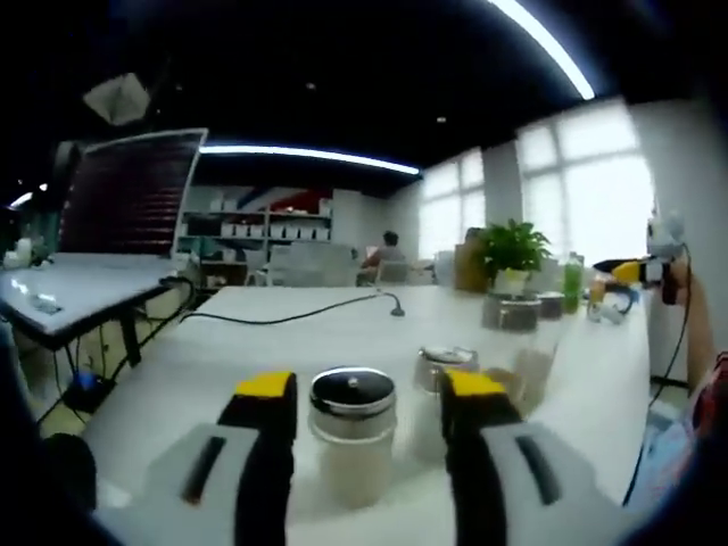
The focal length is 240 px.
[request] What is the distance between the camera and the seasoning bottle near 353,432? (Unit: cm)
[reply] approx. 9.2 centimeters
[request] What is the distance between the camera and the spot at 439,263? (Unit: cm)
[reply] approx. 135.4 centimeters
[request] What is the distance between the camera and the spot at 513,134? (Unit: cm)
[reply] approx. 234.3 centimeters
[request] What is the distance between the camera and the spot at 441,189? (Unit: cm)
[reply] approx. 397.5 centimeters
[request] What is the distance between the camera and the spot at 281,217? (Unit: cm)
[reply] approx. 492.7 centimeters
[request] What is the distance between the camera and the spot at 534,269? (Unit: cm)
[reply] approx. 90.3 centimeters
